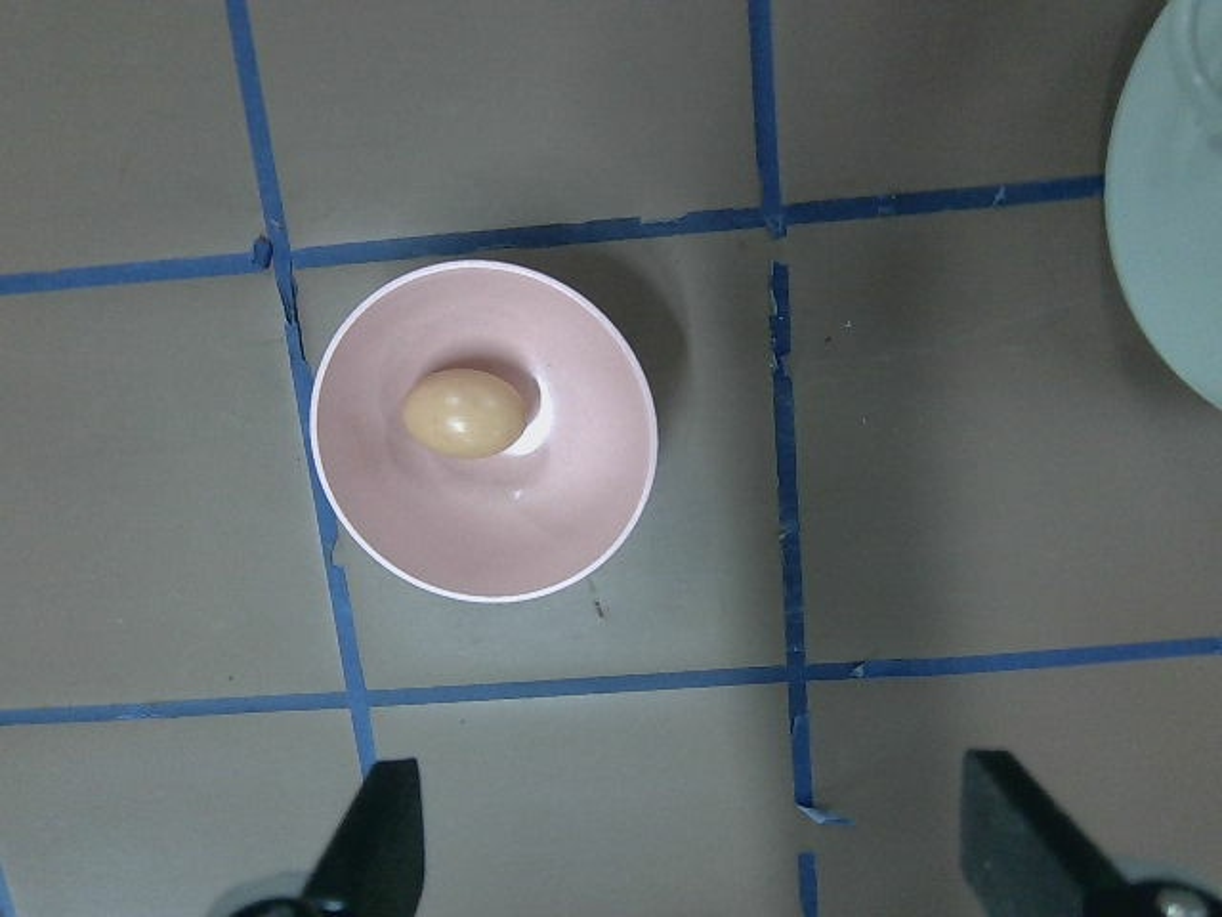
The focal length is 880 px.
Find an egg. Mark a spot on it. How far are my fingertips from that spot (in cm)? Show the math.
Where the fingertips would meet: at (684, 778), depth ≈ 16.0 cm
Egg: at (461, 411), depth ≈ 39.9 cm
Forward = object depth − fingertip depth = 39.9 − 16.0 = 23.9 cm
Right of the fingertips ≈ -8.3 cm
Down from the fingertips ≈ -7.9 cm
Straight-line distance = √(forward² + right² + down²) = √(23.9² + (-8.3)² + (-7.9)²) = 26.5 cm
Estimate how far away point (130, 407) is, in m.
0.442
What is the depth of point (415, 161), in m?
0.408
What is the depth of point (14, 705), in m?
0.490
